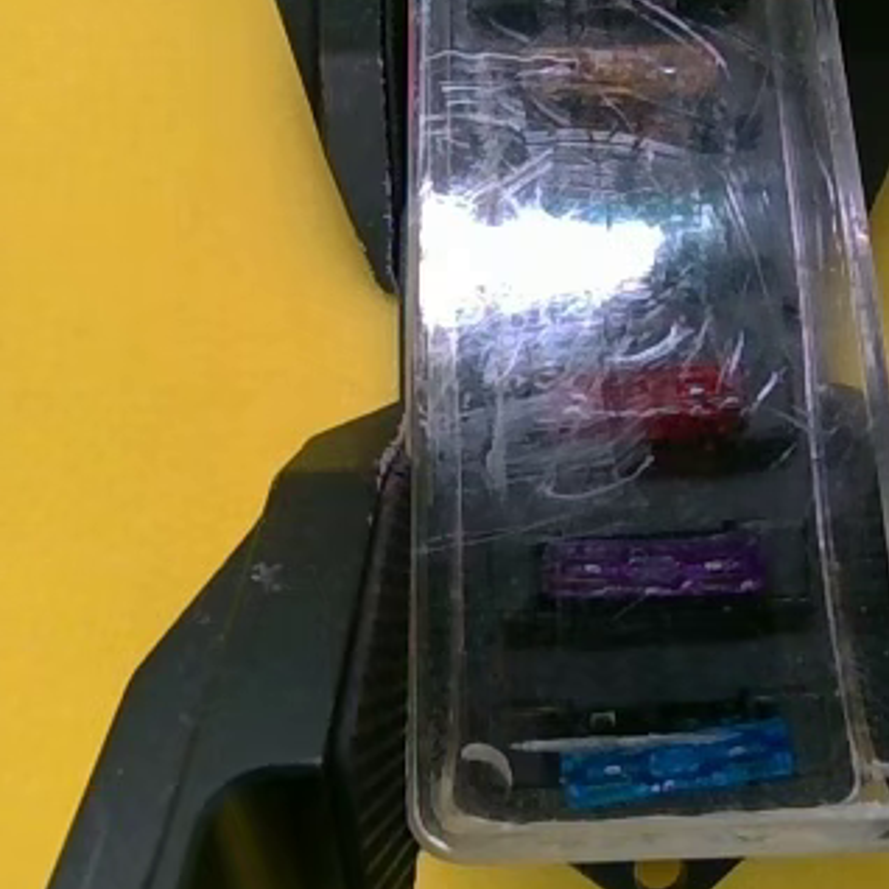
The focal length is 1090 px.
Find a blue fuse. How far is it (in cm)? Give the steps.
Pixel: (750, 750)
Edges: (561, 784), (790, 746)
Size in pixels = √((790 − 561)² + (784 − 746)²) = 232 px
Actual size ≈ 1.8 cm
Distance = focal length × actual size ÷ size in pixels = 1090 × 1.8 ÷ 232 = 8.5 cm
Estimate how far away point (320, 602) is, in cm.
6.7
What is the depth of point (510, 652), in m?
0.085
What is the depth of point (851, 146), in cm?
10.1
